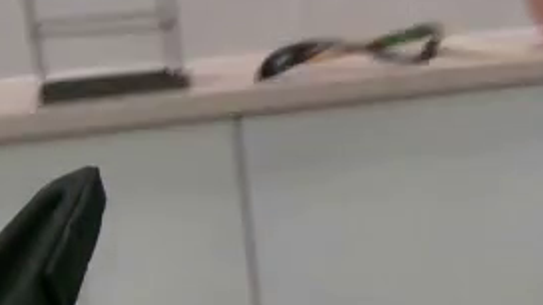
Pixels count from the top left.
From the lens, the surface at (208, 102) is about 20 in away.
The image puts the white cabinet at (450, 258) at a depth of 23 in.
The distance of the white cabinet at (450, 258) from the surface at (208, 102) is about 10 in.
Looking at the surface at (58, 54) and the surface at (160, 168), the one further back is the surface at (58, 54).
